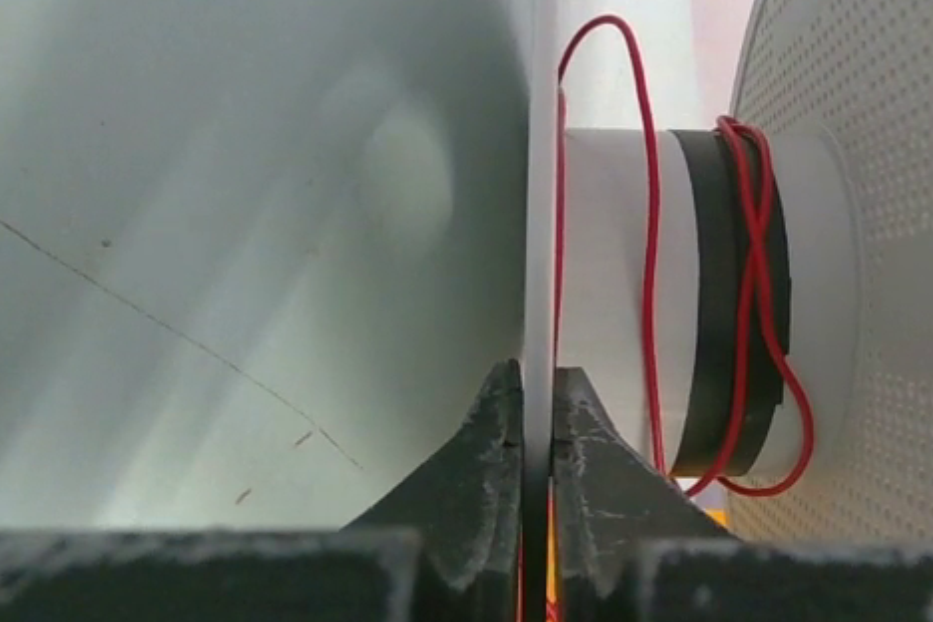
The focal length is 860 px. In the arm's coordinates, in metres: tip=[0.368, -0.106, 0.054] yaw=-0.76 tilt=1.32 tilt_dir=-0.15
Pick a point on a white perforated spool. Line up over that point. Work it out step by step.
White perforated spool: at (884, 66)
Where the gripper would land: (543, 387)
Offset right in the picture ≈ 0.029 m
Offset up in the picture ≈ 0.054 m
Picture right, in the arm's axes = (cos(yaw), sin(yaw)) = (cos(-0.76), sin(-0.76)) = (0.725, -0.689)
Picture up, in the arm's axes = (-sin(yaw), cos(yaw)) = (0.689, 0.725)
Move = offset right × picture right + offset up × picture up = 0.029 × (0.725, -0.689) + 0.054 × (0.689, 0.725) = (0.058, 0.019) m
New position = tip + move = (0.368, -0.106) + (0.058, 0.019) = (0.426, -0.087) m
Distance to move = √(0.058² + 0.019²) = 0.061 m
Already lined up (within 0.02 m)? 0.061 ≥ 0.02, so no
